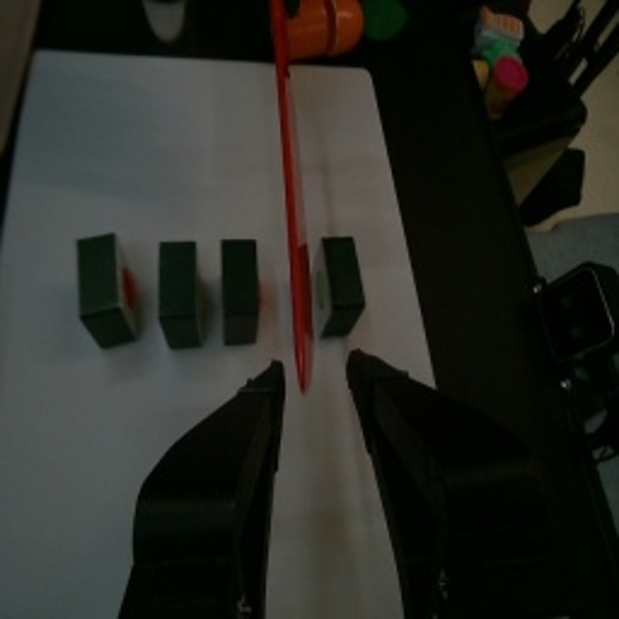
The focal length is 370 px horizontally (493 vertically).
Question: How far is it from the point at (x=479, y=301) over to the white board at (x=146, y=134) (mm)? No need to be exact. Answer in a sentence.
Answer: The distance from the point at (x=479, y=301) to the white board at (x=146, y=134) is 239mm.

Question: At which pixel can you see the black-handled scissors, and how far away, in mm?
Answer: I can't see the black-handled scissors here.

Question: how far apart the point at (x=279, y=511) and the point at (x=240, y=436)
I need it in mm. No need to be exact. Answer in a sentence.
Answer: Taking depth into account, the point at (x=279, y=511) and the point at (x=240, y=436) are 121mm apart.

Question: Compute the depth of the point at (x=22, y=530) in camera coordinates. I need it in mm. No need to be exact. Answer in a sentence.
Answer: The point at (x=22, y=530) sits 177mm from the camera.

